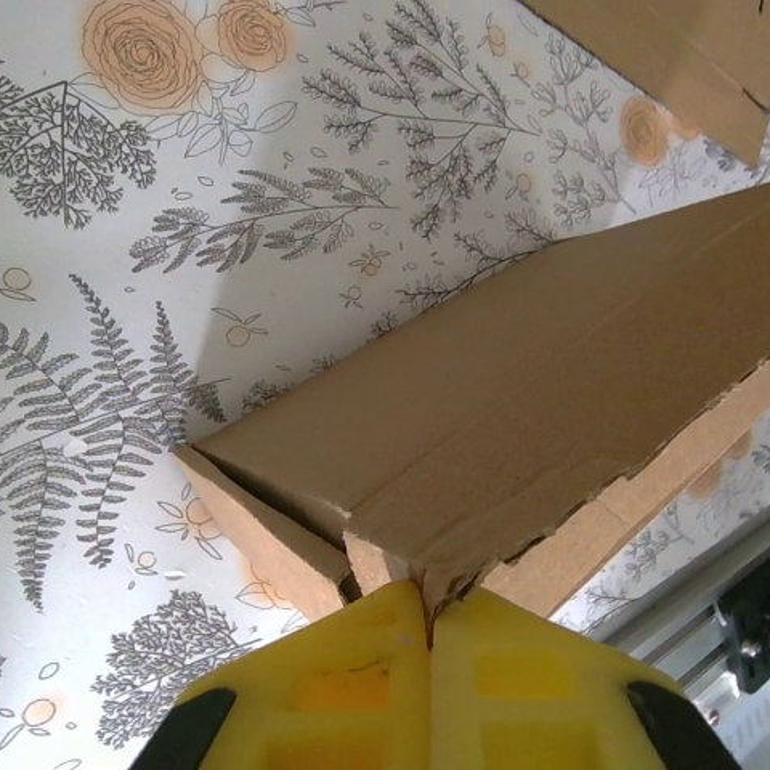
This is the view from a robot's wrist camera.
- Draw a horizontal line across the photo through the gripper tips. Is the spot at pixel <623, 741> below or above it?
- In the photo, the spot at pixel <623, 741> is below the gripper tips.
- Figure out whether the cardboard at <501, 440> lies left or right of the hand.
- For the cardboard at <501, 440>, it's right.
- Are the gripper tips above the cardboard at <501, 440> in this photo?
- No.
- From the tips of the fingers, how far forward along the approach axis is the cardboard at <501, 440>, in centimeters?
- Around 2.8 cm to go.
